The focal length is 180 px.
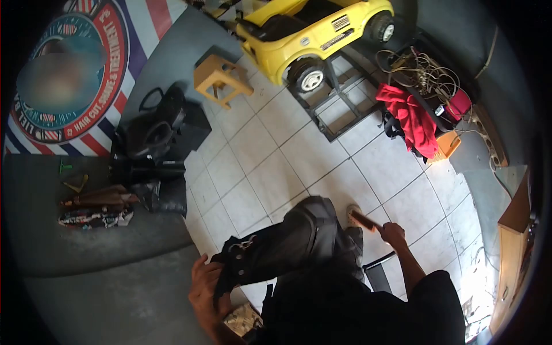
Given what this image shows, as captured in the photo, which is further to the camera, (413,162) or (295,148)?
(295,148)

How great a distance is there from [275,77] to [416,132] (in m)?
0.686

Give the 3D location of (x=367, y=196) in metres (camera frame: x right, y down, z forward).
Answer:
(0.640, 0.136, 1.069)

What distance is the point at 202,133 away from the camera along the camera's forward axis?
1752 mm

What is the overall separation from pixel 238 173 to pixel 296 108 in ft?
2.482

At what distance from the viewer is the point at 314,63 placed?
1.722 ft

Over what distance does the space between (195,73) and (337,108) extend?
3.983ft

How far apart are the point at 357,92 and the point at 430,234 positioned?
3.740 ft

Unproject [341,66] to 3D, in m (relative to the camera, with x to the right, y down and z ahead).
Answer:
(0.527, -0.852, 1.089)

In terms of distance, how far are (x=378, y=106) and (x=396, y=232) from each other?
3.172ft

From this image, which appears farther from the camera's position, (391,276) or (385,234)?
(391,276)

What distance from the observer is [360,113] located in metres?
1.074

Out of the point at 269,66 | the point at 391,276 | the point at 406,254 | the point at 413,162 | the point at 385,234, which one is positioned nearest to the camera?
the point at 406,254

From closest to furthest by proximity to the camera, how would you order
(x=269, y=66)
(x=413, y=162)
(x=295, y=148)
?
(x=269, y=66), (x=413, y=162), (x=295, y=148)

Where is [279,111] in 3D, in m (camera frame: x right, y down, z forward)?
(0.056, -0.529, 1.368)

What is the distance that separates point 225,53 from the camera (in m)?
1.330

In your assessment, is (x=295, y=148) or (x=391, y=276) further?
(x=295, y=148)

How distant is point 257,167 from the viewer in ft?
4.824

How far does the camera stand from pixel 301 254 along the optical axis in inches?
15.57

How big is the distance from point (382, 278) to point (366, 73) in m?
1.405

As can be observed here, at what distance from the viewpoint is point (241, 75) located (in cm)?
151.2

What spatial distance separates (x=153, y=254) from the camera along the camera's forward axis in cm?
135.8

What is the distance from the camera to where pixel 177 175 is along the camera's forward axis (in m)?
1.854
